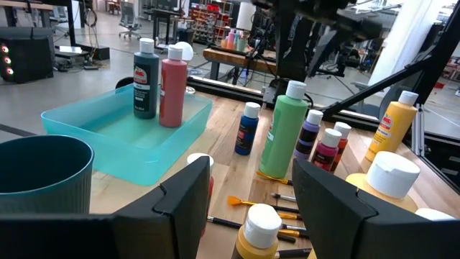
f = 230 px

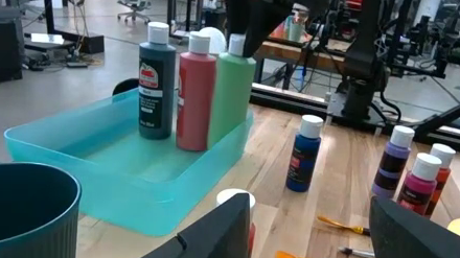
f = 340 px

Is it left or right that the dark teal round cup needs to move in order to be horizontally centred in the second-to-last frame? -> Right
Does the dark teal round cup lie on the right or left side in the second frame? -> Left
